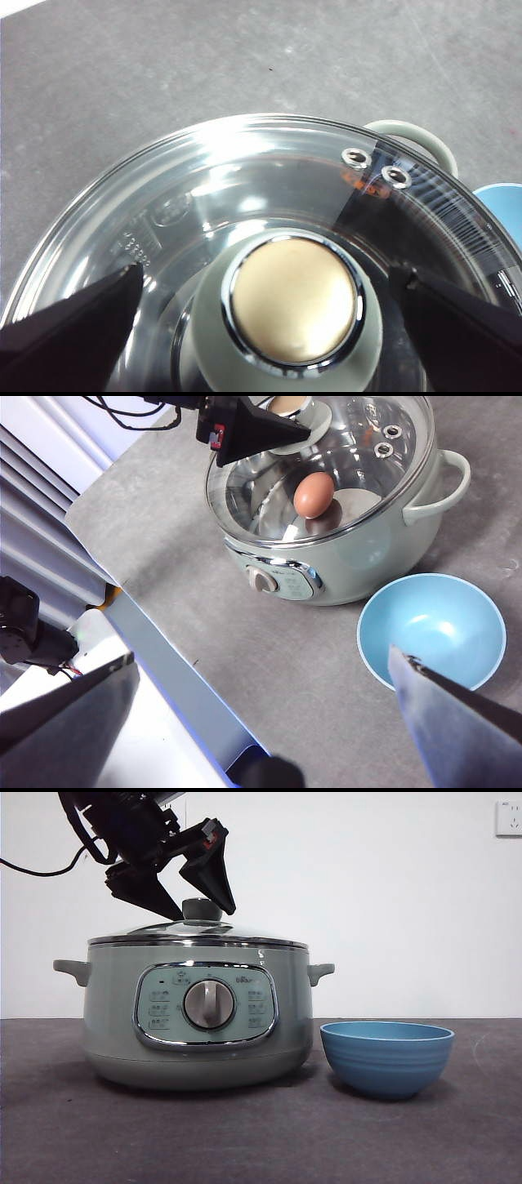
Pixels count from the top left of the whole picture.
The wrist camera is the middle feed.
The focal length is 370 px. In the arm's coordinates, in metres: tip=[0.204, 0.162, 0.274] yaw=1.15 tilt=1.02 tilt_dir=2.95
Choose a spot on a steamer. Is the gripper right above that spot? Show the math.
Steamer: at (367, 559)
Spot straight below the gripper: (362, 775)
Gap right in the image ~ 0.041 m
Gap up in the image ~ 0.166 m
Image right, in the arm's axes = (cos(yaw), sin(yaw)) = (cos(1.15), sin(1.15)) = (0.408, 0.913)
Image up, in the arm's axes = (-sin(yaw), cos(yaw)) = (-0.913, 0.408)
Move = gap right * image right + gap up * image up = 0.041 * (0.408, 0.913) + 0.166 * (-0.913, 0.408) = (-0.135, 0.105) m
Target = tip + move = (0.204, 0.162) + (-0.135, 0.105) = (0.069, 0.267) m
Length of the move = sqrt((-0.135)**2 + 0.105**2) = 0.171 m
Lined up (within 0.02 m)? 0.171 >= 0.02, so no
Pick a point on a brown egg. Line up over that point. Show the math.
Brown egg: at (313, 494)
Spot straight below the gripper: (362, 775)
Gap right in the image ~ -0.004 m
Gap up in the image ~ 0.274 m
Image right, in the arm's axes = (cos(yaw), sin(yaw)) = (cos(1.15), sin(1.15)) = (0.408, 0.913)
Image up, in the arm's axes = (-sin(yaw), cos(yaw)) = (-0.913, 0.408)
Move = gap right * image right + gap up * image up = -0.004 * (0.408, 0.913) + 0.274 * (-0.913, 0.408) = (-0.252, 0.108) m
Target = tip + move = (0.204, 0.162) + (-0.252, 0.108) = (-0.048, 0.270) m
Length of the move = sqrt((-0.252)**2 + 0.108**2) = 0.274 m
Lined up before the move (within 0.02 m)? 0.274 >= 0.02, so no
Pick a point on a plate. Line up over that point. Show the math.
Plate: at (432, 629)
Spot straight below the gripper: (362, 775)
Gap right in the image ~ 0.089 m
Gap up in the image ~ 0.125 m
Image right, in the arm's axes = (cos(yaw), sin(yaw)) = (cos(1.15), sin(1.15)) = (0.408, 0.913)
Image up, in the arm's axes = (-sin(yaw), cos(yaw)) = (-0.913, 0.408)
Move = gap right * image right + gap up * image up = 0.089 * (0.408, 0.913) + 0.125 * (-0.913, 0.408) = (-0.078, 0.132) m
Target = tip + move = (0.204, 0.162) + (-0.078, 0.132) = (0.126, 0.294) m
Length of the move = sqrt((-0.078)**2 + 0.132**2) = 0.153 m
Lined up before the move (within 0.02 m)? 0.153 >= 0.02, so no
